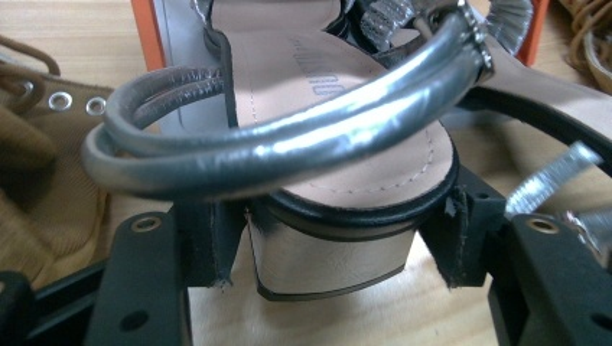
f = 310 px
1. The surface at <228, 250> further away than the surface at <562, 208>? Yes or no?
No.
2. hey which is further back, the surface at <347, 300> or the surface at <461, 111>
The surface at <461, 111>.
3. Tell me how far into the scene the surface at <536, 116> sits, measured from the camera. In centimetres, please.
14.2 centimetres.
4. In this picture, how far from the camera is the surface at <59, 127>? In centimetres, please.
13.0 centimetres.
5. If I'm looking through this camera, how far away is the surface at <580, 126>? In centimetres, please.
13.0 centimetres.
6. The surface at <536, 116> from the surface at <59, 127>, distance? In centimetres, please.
20.9 centimetres.
